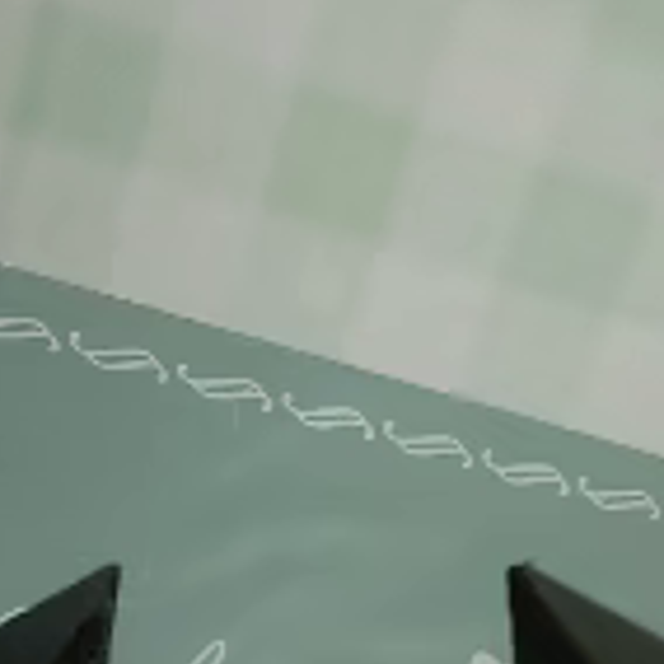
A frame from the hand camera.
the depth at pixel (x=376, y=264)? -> Roughly 35.1 cm.
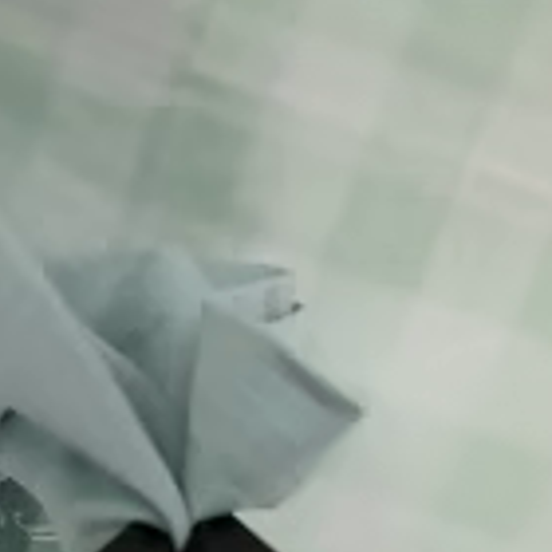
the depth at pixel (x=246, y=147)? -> Roughly 35.0 cm.
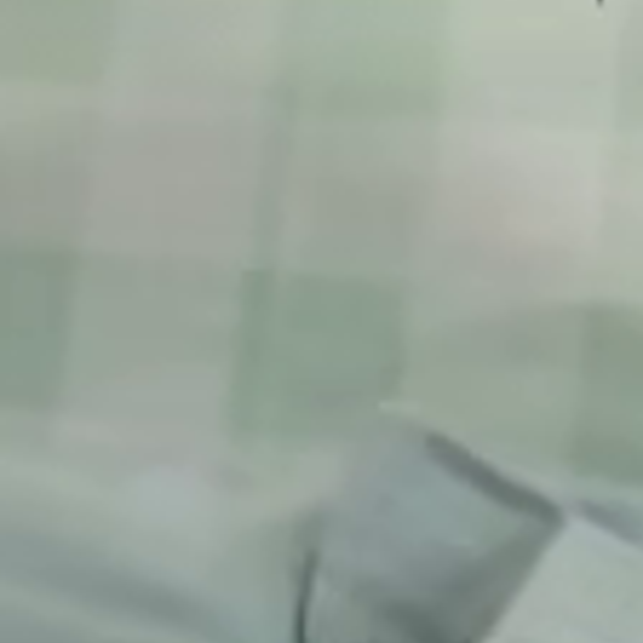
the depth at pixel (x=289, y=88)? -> Roughly 31.2 cm.
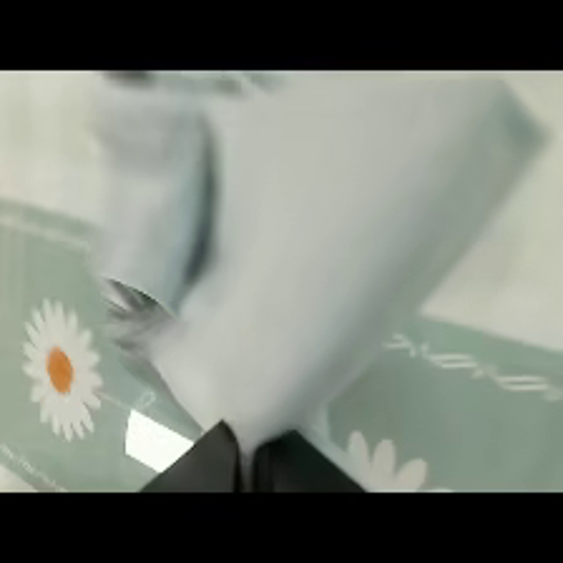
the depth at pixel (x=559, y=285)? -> Roughly 25.2 cm.
